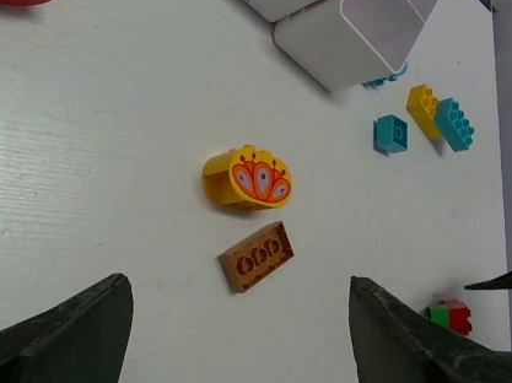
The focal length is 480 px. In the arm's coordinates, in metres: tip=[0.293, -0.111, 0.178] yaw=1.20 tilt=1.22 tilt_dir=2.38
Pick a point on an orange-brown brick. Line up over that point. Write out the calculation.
Orange-brown brick: pixel (256, 257)
Spot straight below the gripper: (33, 298)
Offset right in the picture ≈ 0.157 m
Offset up in the picture ≈ 0.034 m
Picture right, in the arm's axes = (cos(yaw), sin(yaw)) = (cos(1.20), sin(1.20)) = (0.362, 0.932)
Picture up, in the arm's axes = (-sin(yaw), cos(yaw)) = (-0.932, 0.362)
Move = offset right × picture right + offset up × picture up = 0.157 × (0.362, 0.932) + 0.034 × (-0.932, 0.362) = (0.025, 0.159) m
Target = tip + move = (0.293, -0.111) + (0.025, 0.159) = (0.318, 0.048) m
Distance to move = √(0.025² + 0.159²) = 0.161 m
Lined up before moving (within 0.02 m)? 0.161 ≥ 0.02, so no
